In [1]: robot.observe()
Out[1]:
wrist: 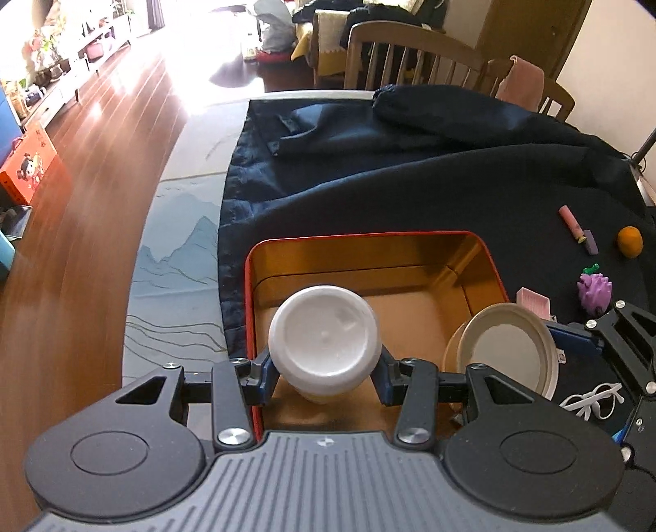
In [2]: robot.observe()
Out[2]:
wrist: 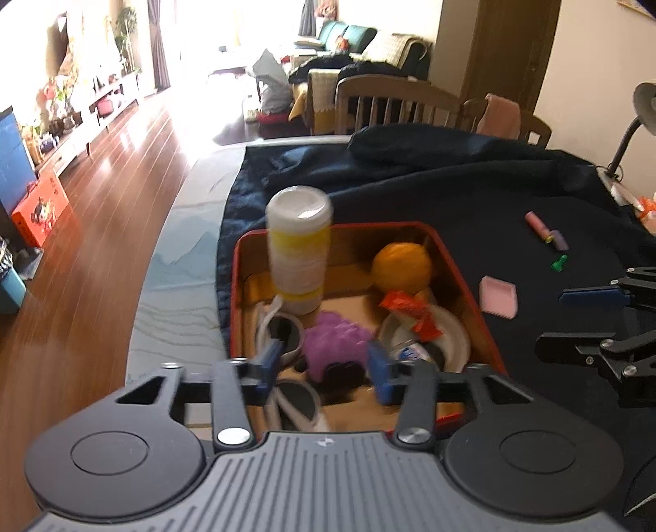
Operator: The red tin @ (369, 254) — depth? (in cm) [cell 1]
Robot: Roughly 23.7 cm.
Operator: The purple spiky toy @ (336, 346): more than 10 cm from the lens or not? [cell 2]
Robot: yes
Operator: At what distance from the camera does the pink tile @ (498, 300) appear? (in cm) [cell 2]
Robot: Approximately 30.1 cm.
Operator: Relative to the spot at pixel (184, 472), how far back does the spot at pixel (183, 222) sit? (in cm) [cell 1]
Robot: By about 23.8 cm.
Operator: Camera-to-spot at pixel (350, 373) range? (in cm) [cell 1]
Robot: Close to 10.8 cm.
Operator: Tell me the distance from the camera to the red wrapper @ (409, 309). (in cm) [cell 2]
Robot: Approximately 23.4 cm.
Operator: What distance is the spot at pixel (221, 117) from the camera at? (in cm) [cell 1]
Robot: About 37.4 cm from the camera.
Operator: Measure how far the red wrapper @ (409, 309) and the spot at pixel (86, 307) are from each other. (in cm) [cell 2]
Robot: Looks like 149.1 cm.
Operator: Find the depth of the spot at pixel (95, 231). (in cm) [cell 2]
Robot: Maybe 148.8 cm.
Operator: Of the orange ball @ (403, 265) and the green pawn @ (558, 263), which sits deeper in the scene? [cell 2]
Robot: I think the green pawn.
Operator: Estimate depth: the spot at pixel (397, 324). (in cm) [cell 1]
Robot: Close to 24.6 cm.
